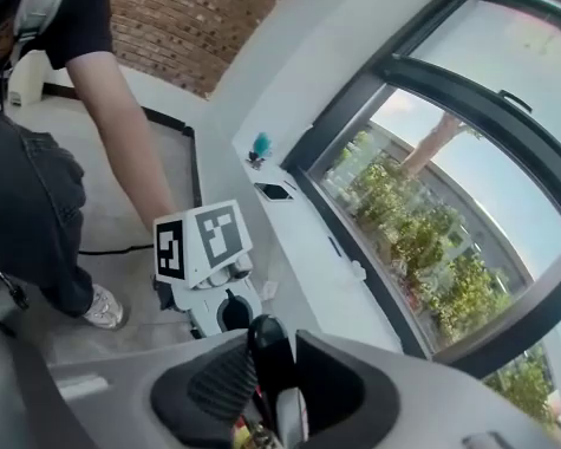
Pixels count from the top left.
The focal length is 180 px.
What depth would a depth sensor at the camera report for the spot at pixel (289, 86)? -> 568 mm.
Seen from the camera, which is farther off, the spot at pixel (360, 226) or the spot at pixel (171, 264)? -> The spot at pixel (360, 226).
Report the depth value at the spot at pixel (171, 319). -> 434 mm.
Depth-wise, which is further back, the spot at pixel (354, 314) or the spot at pixel (183, 167)? -> The spot at pixel (183, 167).
